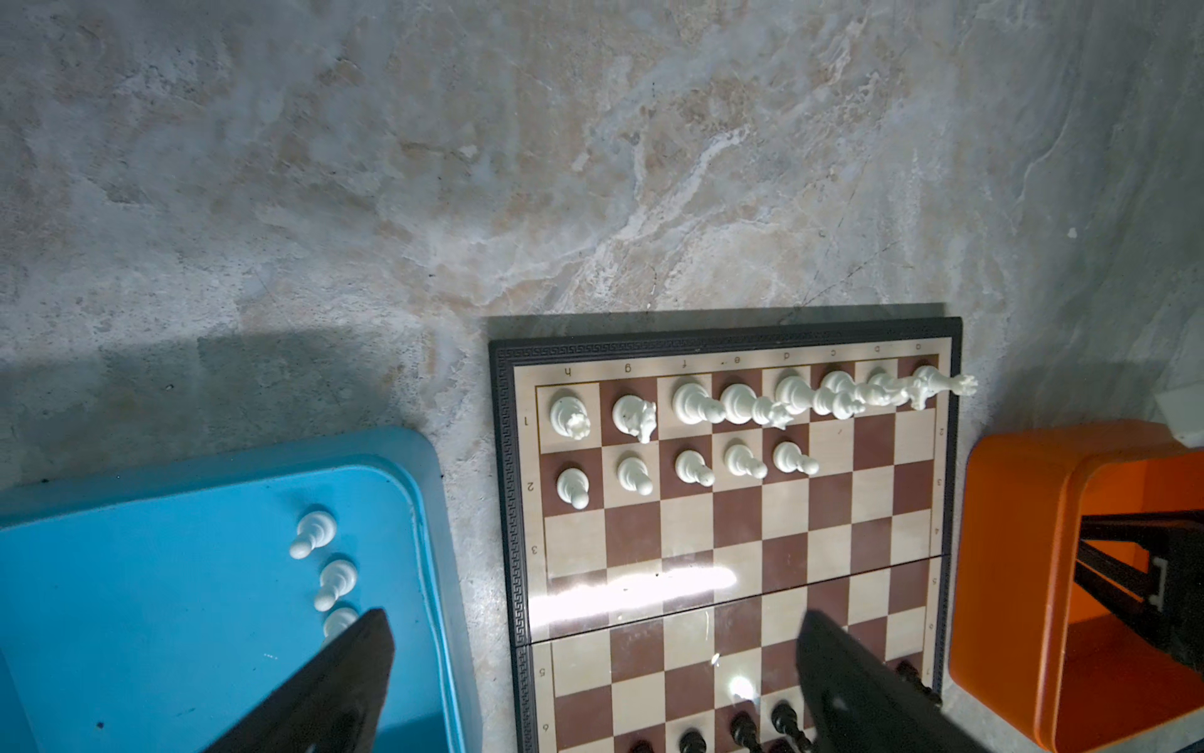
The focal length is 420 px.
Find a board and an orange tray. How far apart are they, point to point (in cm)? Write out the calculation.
Board: at (662, 589), depth ≈ 23.4 cm
Orange tray: at (1043, 654), depth ≈ 25.9 cm
Gap in the image plane ≈ 24.3 cm
Depth gap = 25.9 − 23.4 = 2.5 cm
Straight-line distance = √(gap in the image plane² + depth gap²) = √(24.3² + 2.5²) = 24.4 cm
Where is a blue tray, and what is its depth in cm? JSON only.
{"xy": [160, 618], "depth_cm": 19.1}
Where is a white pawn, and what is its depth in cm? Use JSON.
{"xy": [691, 469], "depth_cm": 22.1}
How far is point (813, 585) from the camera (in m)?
0.258
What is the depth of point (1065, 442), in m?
0.276
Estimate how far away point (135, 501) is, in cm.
13.6
